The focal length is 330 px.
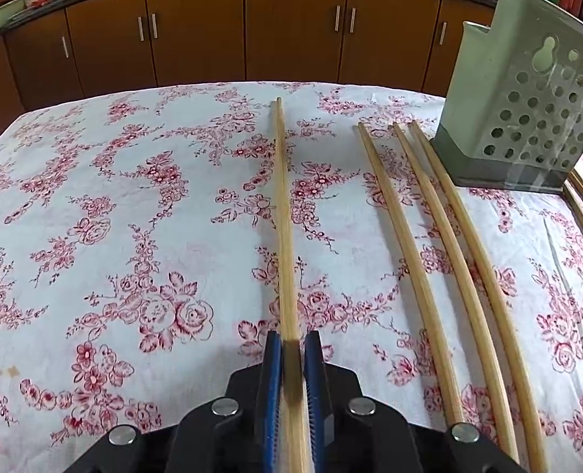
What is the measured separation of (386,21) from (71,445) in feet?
4.61

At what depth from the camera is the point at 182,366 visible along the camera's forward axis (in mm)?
118

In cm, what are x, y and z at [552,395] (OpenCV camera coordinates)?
(12.3, 7.2, 10.7)

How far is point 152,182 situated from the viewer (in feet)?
0.64

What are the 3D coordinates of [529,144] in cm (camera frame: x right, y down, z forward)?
(16.4, -6.7, 18.3)

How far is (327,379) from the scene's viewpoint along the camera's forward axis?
90mm

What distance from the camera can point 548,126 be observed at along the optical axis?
170 mm

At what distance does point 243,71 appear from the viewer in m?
1.22

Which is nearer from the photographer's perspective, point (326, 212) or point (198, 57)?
point (326, 212)

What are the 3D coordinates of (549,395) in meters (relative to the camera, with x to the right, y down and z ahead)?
(0.121, 0.072, 0.107)

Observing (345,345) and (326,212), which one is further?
(326,212)

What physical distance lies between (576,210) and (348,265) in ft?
0.71

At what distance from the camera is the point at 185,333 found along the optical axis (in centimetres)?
12.8

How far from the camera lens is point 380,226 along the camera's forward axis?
0.572ft

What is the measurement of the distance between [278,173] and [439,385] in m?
0.14

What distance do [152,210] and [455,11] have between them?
140.9 centimetres

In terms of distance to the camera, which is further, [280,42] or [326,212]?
[280,42]

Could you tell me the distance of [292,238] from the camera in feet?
0.54

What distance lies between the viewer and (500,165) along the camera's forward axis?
0.646ft

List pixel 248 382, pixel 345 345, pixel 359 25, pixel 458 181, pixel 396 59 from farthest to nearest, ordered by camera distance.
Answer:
pixel 396 59
pixel 359 25
pixel 458 181
pixel 345 345
pixel 248 382

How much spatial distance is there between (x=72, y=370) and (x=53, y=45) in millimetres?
1552

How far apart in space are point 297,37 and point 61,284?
1266 mm

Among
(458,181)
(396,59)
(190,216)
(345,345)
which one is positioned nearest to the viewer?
(345,345)
